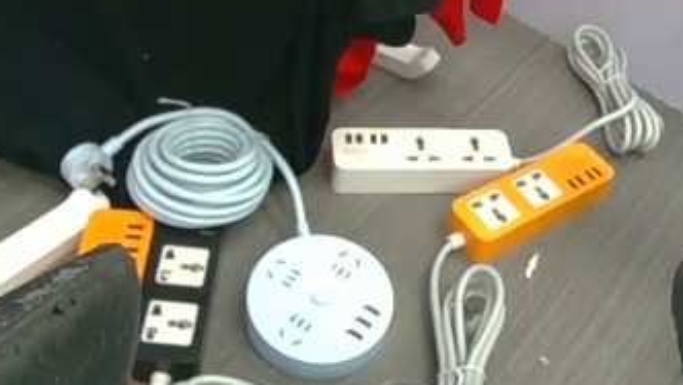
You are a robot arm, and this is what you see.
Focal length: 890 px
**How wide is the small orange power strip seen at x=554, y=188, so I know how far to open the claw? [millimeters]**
58

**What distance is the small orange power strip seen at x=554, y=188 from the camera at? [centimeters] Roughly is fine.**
77

